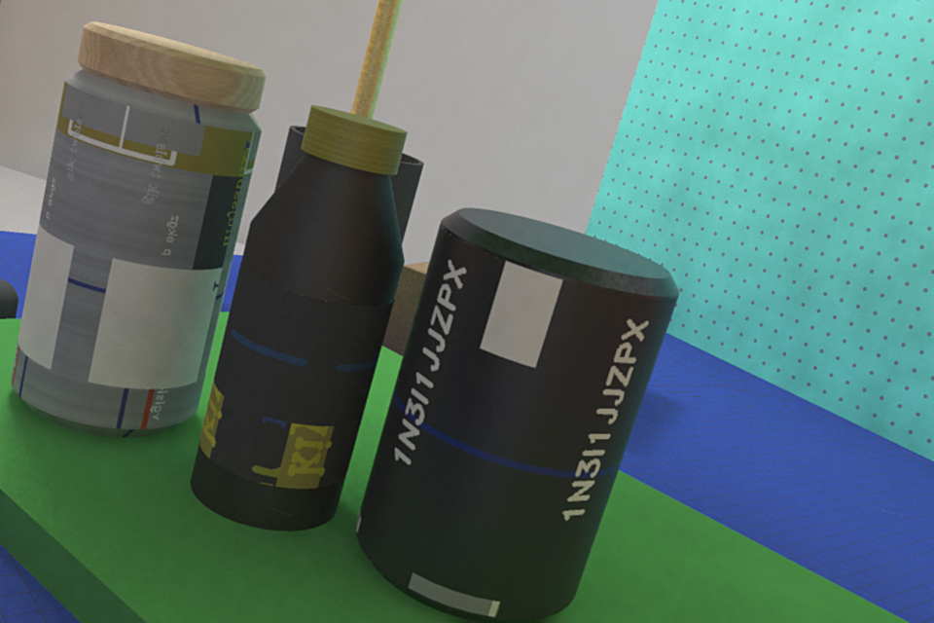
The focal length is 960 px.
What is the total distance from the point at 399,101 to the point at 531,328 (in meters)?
3.763

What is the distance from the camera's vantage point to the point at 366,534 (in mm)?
292

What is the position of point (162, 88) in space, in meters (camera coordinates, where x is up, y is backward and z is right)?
(0.069, -0.295, -0.093)

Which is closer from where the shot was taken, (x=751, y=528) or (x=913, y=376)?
(x=751, y=528)

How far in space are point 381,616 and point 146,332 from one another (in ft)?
0.400

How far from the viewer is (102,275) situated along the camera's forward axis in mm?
306

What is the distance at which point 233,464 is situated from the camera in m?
0.293

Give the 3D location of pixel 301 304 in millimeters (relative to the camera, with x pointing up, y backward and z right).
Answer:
(2, -279, -48)

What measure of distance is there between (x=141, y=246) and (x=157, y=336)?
31mm

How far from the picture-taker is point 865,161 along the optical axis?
72.7cm

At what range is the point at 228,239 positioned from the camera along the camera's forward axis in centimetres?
32.8

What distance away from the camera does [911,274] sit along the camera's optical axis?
69.7 cm

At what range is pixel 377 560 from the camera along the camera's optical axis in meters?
0.285

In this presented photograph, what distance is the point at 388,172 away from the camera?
0.943 ft

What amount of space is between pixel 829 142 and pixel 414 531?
0.592 meters

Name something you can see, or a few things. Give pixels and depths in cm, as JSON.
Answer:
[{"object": "jar", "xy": [136, 233], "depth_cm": 30.3}]

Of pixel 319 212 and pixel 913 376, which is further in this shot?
pixel 913 376
